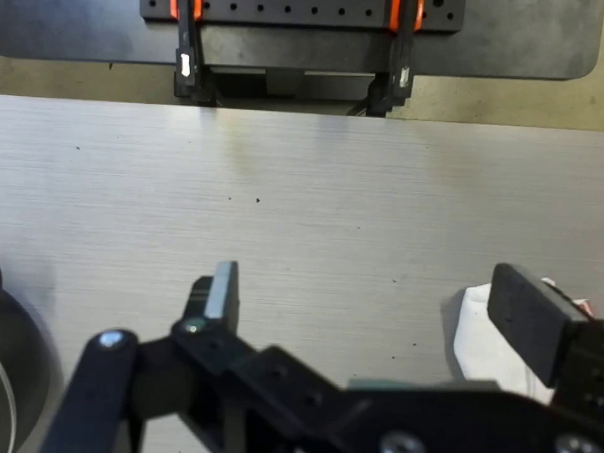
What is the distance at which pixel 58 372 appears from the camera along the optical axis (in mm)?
526

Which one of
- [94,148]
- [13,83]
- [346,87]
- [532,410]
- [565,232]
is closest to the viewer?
[532,410]

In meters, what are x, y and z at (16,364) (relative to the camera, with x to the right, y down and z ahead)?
(-0.274, 0.133, 0.429)

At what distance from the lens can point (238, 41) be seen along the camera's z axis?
0.45 metres

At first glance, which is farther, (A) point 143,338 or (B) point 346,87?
(B) point 346,87

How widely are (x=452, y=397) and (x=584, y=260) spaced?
52.5 centimetres

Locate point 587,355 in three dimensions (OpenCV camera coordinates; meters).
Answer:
(0.061, 0.028, 0.102)

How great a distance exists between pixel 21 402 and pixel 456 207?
1.597 feet

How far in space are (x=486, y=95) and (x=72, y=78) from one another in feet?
3.86

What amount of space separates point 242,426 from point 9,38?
48.6cm

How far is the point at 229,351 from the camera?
10.5cm

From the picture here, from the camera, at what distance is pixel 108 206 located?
0.50 meters

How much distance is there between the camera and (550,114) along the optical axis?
1.38 meters

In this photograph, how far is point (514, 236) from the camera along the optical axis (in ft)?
1.74

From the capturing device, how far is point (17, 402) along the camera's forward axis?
16.48 inches

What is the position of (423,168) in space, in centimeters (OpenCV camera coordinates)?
(13.2, -6.4, 51.3)

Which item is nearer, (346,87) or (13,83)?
(346,87)

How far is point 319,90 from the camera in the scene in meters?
1.16

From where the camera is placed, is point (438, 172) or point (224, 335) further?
point (438, 172)

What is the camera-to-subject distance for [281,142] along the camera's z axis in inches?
19.68

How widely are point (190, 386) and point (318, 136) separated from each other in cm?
41.5

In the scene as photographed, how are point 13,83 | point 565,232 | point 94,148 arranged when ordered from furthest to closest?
point 13,83, point 565,232, point 94,148

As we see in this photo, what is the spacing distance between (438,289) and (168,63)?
1.241 ft
